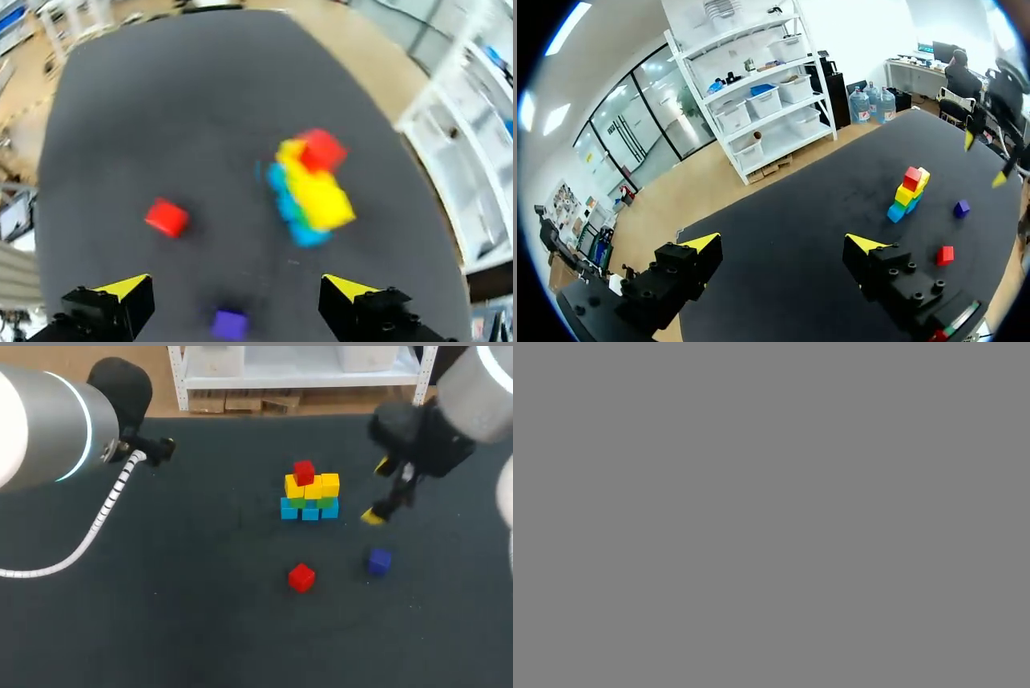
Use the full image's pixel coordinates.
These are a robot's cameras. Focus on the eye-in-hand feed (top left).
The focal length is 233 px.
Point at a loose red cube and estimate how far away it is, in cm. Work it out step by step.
Location: (167, 217)
Opposite edges: (160, 231), (176, 204)
Size in pixels = √((176 − 160)² + (231 − 204)²) = 31 px
Real size ≈ 3.4 cm
Distance from the camera = focal length × real size / size in pixels = 233 × 3.4 / 31 = 25.6 cm
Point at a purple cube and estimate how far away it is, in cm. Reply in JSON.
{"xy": [229, 323], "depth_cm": 20.7}
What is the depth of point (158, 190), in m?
0.288
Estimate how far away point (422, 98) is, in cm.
102.9
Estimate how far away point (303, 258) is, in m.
0.272
